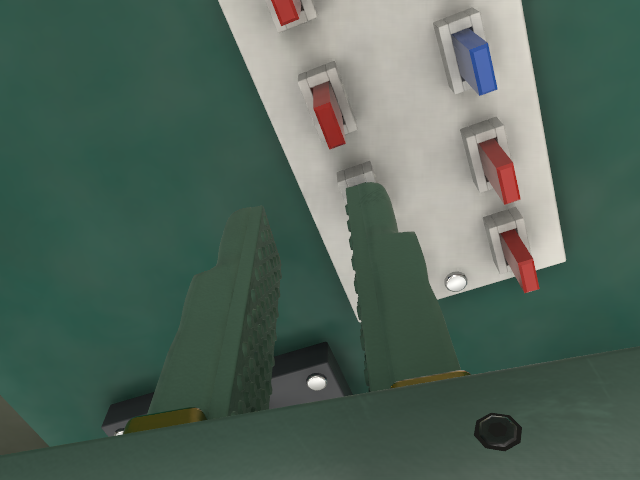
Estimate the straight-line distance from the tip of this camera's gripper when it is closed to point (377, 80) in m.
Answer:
0.057

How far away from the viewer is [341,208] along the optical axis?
0.654ft

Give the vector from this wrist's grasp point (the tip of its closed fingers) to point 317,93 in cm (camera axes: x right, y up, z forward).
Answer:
(0.1, 4.0, 1.1)

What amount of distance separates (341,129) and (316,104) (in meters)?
0.010

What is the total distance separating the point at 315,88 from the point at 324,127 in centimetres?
2.1

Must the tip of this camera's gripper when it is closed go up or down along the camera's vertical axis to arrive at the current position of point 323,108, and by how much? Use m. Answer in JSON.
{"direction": "up", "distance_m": 0.033}

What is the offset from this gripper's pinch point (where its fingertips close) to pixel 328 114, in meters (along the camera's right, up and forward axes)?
(0.004, 0.031, 0.000)

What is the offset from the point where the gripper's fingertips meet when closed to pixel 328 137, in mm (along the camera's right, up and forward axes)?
(5, 25, 3)

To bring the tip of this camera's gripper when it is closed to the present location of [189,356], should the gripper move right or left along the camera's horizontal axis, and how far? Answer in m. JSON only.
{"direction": "left", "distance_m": 0.021}

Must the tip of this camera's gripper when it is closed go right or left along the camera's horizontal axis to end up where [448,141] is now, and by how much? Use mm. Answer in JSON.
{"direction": "right", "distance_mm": 46}

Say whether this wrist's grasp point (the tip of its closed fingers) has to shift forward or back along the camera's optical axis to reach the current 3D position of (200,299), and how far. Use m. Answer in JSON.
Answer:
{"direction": "back", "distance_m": 0.038}

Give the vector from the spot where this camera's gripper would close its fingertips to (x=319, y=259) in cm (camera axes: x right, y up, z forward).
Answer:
(0.2, -1.1, 6.8)

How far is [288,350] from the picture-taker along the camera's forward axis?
24.5cm

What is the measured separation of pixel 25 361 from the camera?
9.70 inches

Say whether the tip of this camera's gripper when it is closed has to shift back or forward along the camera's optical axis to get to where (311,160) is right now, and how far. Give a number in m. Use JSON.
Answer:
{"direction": "forward", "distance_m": 0.037}

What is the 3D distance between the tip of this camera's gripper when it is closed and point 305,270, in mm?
72

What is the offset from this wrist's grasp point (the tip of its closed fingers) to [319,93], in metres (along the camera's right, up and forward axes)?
(0.002, 0.040, 0.010)

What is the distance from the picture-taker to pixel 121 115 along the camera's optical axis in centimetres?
18.9

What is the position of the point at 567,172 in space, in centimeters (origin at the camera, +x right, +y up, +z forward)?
(9.1, 2.5, 20.2)
